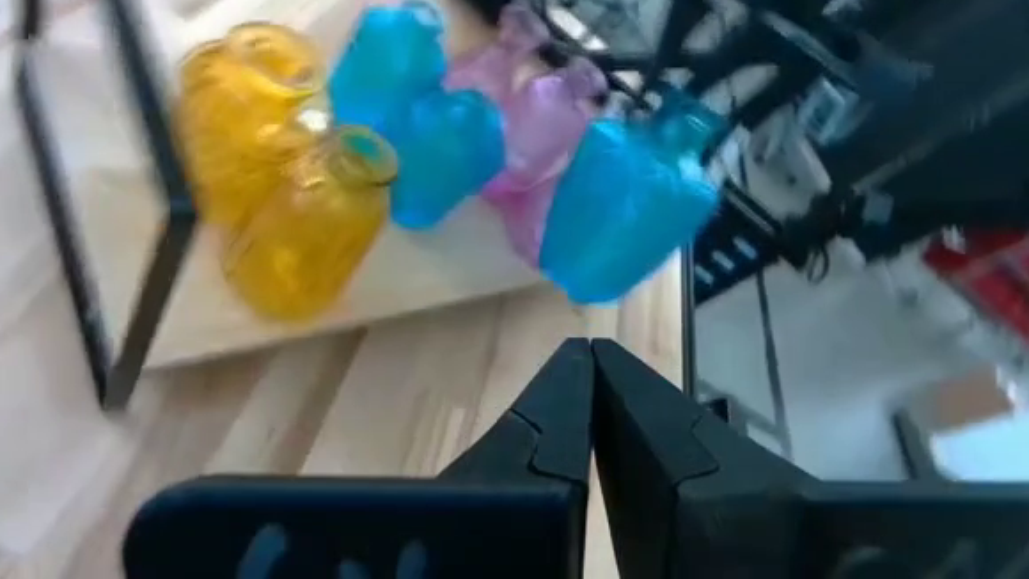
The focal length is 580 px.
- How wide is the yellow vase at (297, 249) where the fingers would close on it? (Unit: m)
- approx. 0.053 m
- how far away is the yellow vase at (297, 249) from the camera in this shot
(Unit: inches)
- approx. 10.9 in
